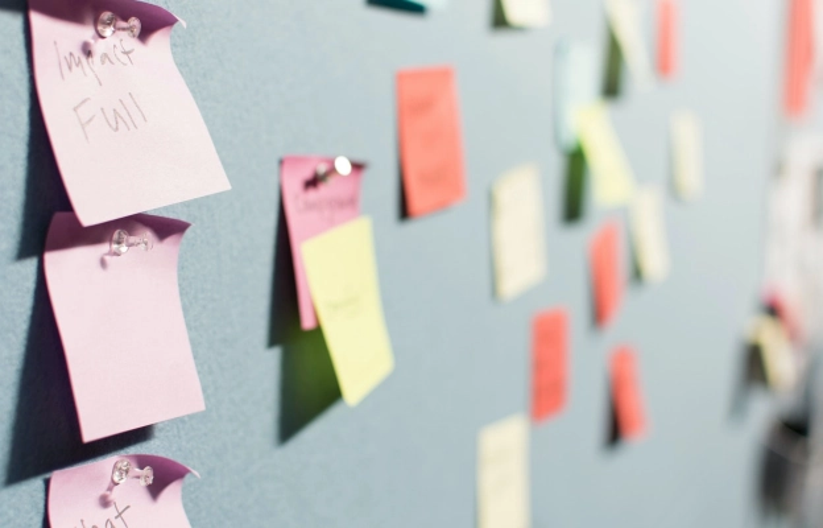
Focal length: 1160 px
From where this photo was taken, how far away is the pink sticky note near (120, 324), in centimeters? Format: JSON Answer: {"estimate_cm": 43.9}
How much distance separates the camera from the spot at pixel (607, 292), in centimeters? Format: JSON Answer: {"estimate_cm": 75.7}
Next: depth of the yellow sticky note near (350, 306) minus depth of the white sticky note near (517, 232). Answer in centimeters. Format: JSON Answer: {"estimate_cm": -12.6}
